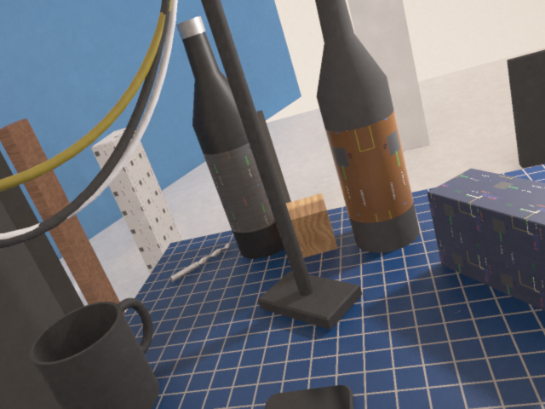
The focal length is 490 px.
I want the one farther from the camera, the cube near column 312, row 225 or the box near column 530, row 239.

the cube

Give me the range from the camera to the bottle near column 228, row 149. Measure in mm.

582 millimetres

Does pixel column 136, row 363 appear closer to the camera than pixel column 437, row 256 in this picture? (yes/no)

yes

5000 millimetres — is pixel column 539, row 77 closer than that to the camera? (yes/no)

yes

Would you say pixel column 369, row 81 or pixel column 226, row 299 is farther from the camera?

pixel column 226, row 299

How far into the scene is pixel column 264, row 245, counting from the camera, in mm?

633 millimetres

camera to pixel column 106, row 308 distance pls
Measure in mm.

462 millimetres

